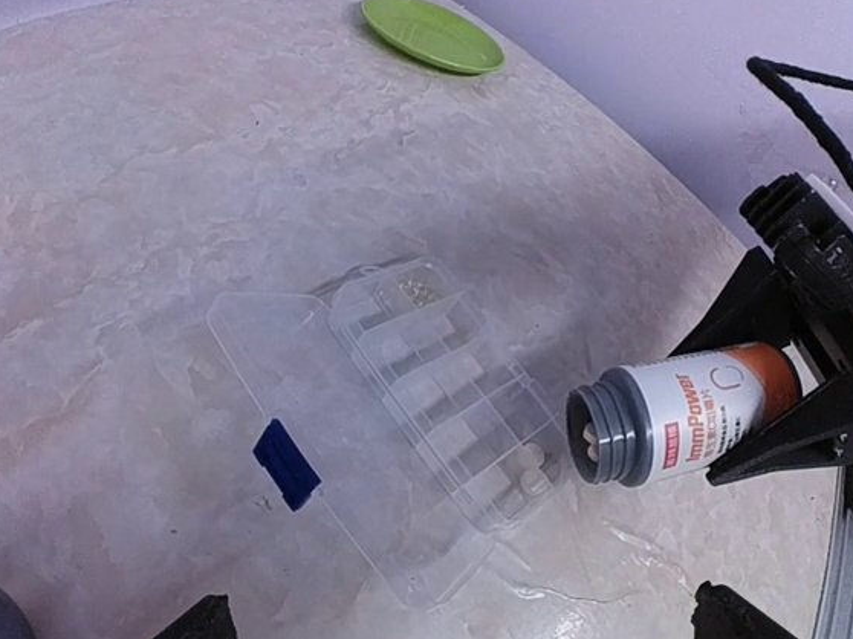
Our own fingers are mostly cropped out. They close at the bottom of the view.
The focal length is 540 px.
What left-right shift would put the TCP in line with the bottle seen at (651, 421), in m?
It comes to 0.074 metres right.

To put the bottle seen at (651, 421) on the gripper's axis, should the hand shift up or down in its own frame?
Go down.

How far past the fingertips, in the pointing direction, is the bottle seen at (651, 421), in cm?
I'd say 10.6 centimetres.

